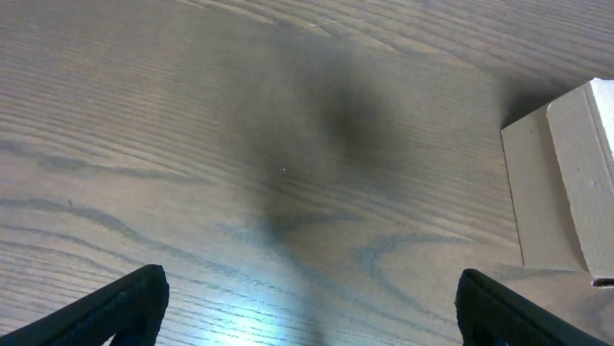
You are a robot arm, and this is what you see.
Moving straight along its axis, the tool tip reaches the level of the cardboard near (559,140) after 15.5 centimeters.
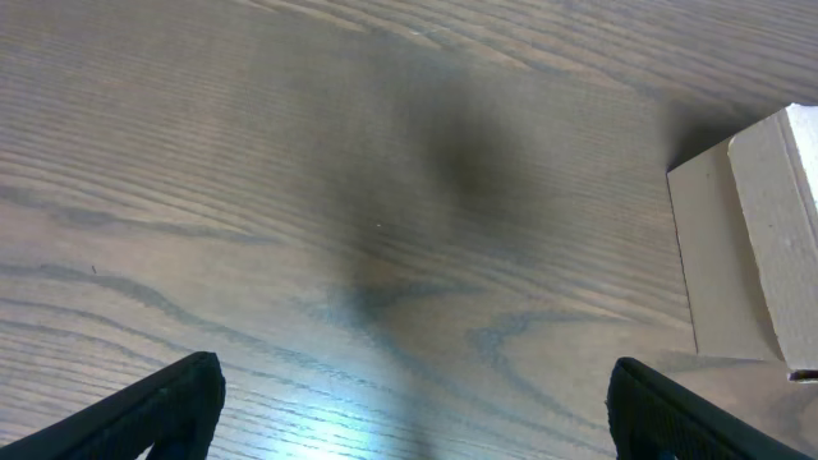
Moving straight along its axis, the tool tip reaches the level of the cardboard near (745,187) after 15.5 centimeters.
